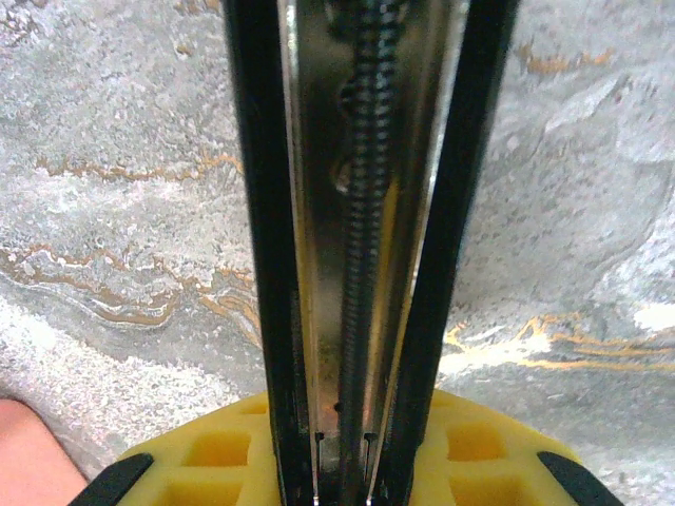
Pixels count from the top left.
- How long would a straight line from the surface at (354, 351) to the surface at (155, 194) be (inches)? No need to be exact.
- 3 in
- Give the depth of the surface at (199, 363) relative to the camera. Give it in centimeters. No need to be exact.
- 14 cm
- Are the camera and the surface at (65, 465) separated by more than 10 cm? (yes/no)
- yes
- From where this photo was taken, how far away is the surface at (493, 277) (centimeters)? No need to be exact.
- 10 cm
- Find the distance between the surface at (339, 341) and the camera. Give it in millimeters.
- 64 mm
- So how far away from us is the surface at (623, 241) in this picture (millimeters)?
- 91 mm
